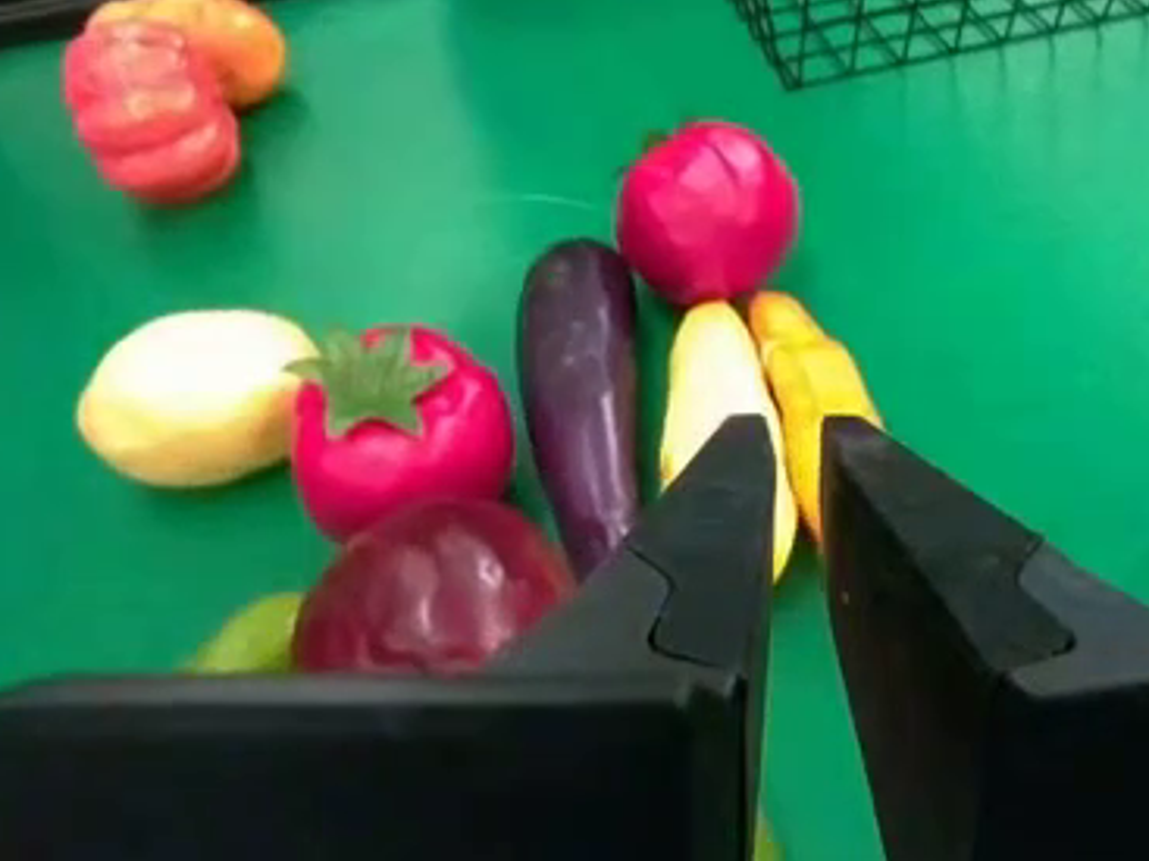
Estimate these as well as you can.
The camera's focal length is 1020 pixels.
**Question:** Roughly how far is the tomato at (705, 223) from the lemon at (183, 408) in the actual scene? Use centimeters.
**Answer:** 18.0 centimetres.

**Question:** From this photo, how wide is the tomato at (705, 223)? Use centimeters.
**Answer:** 6.5 centimetres.

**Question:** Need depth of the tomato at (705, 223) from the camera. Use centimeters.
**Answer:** 35.9 centimetres.

